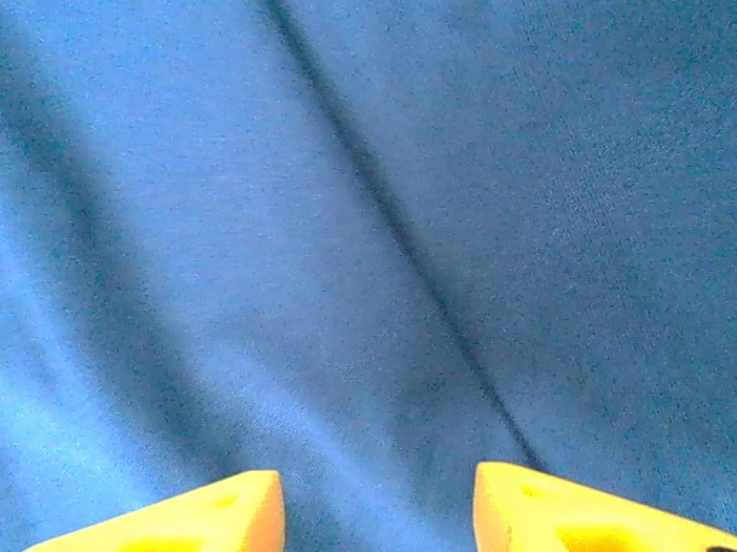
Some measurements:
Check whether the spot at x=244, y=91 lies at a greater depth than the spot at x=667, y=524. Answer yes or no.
yes
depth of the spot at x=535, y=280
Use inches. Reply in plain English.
4.4 in.
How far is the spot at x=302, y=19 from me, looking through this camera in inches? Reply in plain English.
About 4.9 in.
